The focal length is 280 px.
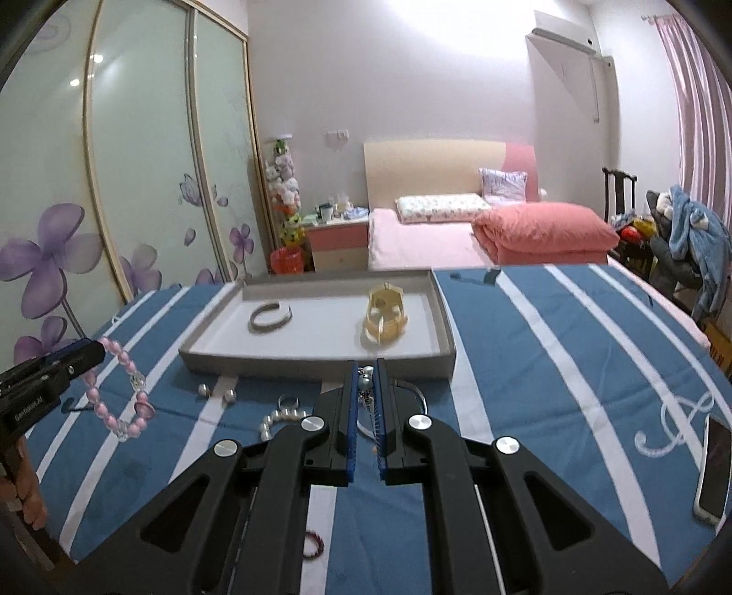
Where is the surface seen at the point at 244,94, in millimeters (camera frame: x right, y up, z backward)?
(-980, 1639, -1702)

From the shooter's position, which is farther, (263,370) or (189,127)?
(189,127)

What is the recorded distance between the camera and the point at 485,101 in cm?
176.6

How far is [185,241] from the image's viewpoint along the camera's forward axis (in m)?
1.246

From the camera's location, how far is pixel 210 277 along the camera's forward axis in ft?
4.864

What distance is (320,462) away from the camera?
0.215ft

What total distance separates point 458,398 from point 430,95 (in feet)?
7.660

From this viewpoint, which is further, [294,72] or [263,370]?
[294,72]

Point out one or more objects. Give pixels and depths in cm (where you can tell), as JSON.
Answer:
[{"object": "pearl bracelet", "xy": [279, 419]}, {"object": "thin silver bangle", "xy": [422, 399]}, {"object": "tray", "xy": [320, 364], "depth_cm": 27.3}, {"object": "phone", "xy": [714, 472]}]

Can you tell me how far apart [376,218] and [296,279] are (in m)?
1.644

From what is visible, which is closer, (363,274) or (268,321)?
(268,321)

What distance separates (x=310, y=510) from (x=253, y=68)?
8.992ft

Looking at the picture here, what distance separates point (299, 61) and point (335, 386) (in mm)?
2498

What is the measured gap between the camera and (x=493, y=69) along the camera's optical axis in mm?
1606

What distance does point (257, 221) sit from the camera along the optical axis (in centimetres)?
212.4

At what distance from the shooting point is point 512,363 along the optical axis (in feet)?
0.908

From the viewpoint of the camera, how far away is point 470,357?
29.6cm

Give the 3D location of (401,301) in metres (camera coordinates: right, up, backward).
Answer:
(0.047, -0.006, -0.369)
